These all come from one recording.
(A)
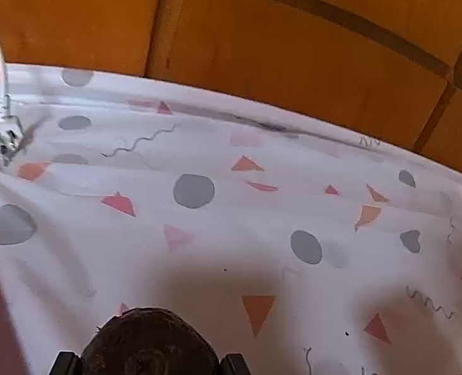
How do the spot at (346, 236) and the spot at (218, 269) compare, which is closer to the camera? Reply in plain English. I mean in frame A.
Looks like the spot at (218, 269).
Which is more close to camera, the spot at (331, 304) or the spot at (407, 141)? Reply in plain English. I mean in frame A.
The spot at (331, 304), by the look of it.
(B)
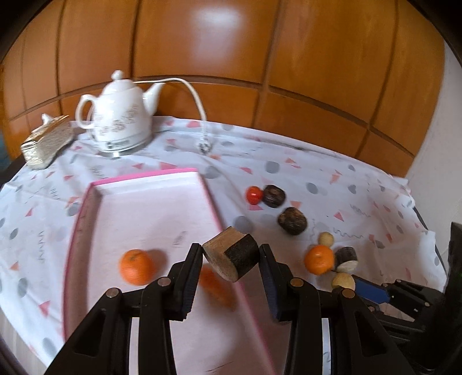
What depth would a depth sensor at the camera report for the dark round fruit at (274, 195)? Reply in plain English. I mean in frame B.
The depth is 11.0 inches.
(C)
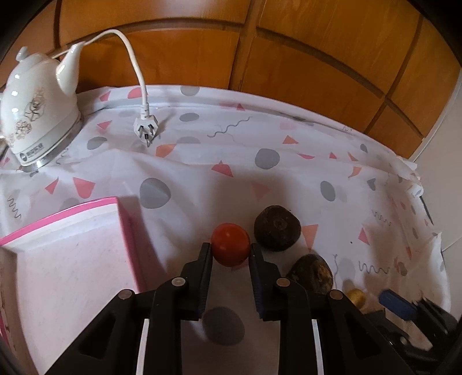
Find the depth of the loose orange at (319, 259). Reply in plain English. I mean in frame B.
It's 7.6 inches away.
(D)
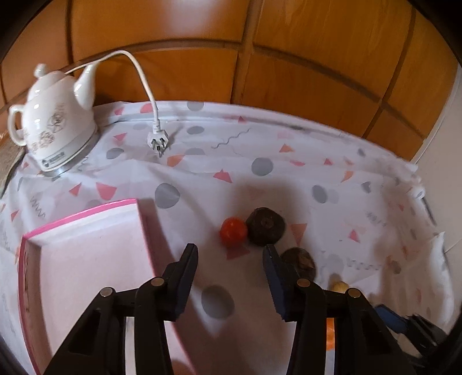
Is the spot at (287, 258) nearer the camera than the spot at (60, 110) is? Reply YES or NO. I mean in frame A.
YES.
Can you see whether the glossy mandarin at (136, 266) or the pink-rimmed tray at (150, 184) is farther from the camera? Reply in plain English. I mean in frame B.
I think the pink-rimmed tray.
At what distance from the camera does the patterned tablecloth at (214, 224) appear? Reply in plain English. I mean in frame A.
It's about 11.1 inches away.
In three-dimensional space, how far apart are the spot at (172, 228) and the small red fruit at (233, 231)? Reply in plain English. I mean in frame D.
~2.3 inches
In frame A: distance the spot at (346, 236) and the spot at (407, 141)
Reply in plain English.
About 10.6 inches, straight-line.
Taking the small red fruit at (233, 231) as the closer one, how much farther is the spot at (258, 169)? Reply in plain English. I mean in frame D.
Close to 3.1 inches.
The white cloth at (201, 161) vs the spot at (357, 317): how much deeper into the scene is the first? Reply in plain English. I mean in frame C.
Approximately 5.7 inches.
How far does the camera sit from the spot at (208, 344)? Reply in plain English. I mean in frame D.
Roughly 4.5 inches from the viewpoint.
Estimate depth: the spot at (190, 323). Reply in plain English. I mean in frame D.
It's 4.8 inches away.
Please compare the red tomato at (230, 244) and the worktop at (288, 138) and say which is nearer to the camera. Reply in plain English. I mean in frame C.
Closer: the red tomato
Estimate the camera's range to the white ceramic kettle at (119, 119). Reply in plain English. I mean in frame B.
It's roughly 11.4 inches from the lens.
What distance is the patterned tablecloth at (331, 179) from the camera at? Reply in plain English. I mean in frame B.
Around 14.6 inches.
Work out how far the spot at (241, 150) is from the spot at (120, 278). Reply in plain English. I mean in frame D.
It comes to 9.3 inches.
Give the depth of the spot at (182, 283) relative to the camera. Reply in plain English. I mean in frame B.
2.9 inches, roughly.
